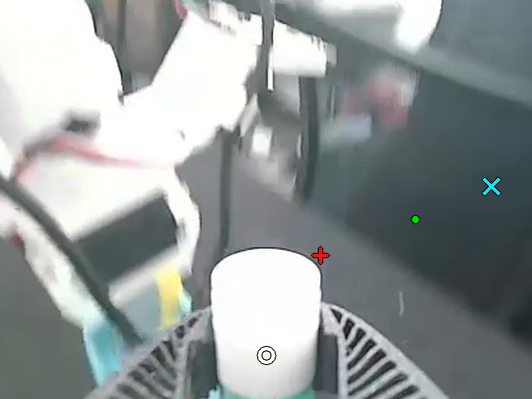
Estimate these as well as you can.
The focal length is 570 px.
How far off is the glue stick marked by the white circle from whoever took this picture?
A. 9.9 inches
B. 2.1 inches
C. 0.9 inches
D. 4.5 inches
D
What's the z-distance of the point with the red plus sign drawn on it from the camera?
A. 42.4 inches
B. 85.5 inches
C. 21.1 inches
C
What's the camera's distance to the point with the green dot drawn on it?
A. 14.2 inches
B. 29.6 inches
B
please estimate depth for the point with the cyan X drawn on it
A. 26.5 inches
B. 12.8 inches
A
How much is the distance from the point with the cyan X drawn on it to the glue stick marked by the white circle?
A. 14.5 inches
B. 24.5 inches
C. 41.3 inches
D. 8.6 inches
B
